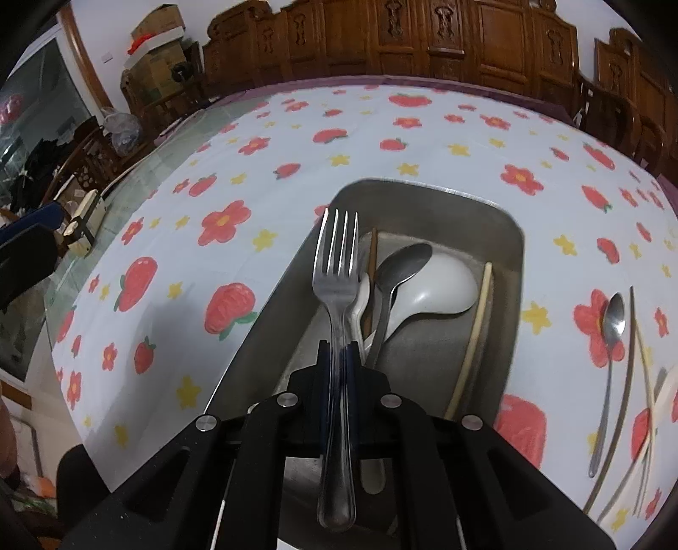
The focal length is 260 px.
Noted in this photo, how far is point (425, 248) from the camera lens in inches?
6.47

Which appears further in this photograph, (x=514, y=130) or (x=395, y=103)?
(x=395, y=103)

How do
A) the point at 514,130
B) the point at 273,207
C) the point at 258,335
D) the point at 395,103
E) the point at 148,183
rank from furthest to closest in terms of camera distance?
the point at 148,183 → the point at 395,103 → the point at 514,130 → the point at 273,207 → the point at 258,335

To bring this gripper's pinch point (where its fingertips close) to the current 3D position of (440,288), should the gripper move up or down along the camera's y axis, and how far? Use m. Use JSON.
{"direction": "up", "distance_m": 0.035}

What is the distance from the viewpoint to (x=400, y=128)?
0.311m

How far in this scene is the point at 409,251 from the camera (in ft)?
0.541

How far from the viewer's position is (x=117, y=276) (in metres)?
0.267

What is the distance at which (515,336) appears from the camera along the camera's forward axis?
0.314ft

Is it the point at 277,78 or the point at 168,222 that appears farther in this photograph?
the point at 277,78

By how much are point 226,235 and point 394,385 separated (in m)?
0.213

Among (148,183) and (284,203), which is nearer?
(284,203)

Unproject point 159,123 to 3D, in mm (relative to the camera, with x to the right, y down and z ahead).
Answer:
(-1125, -1025, 1113)

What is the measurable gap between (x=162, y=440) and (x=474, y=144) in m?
0.456

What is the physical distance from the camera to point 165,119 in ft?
3.690

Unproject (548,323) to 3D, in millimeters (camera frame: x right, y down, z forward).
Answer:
(153, 27, 143)

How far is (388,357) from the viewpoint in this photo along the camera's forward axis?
15.5 cm

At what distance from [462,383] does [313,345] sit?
0.321ft

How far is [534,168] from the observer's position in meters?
0.231

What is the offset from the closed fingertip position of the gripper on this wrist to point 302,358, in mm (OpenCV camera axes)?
(-24, 11, 36)

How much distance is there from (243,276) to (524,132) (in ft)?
1.476

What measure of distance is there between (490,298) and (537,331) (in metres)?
0.045

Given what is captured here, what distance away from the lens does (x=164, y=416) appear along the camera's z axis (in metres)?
0.156

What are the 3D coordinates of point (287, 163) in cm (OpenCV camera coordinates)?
(-6.5, -15.8, 30.6)

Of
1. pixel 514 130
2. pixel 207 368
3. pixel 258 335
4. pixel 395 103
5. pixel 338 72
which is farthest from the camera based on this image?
pixel 338 72

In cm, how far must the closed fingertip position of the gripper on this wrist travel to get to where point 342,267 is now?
5.2

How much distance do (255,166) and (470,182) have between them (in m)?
0.272

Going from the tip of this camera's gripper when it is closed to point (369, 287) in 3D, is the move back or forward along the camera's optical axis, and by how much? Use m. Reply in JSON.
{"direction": "forward", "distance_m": 0.025}
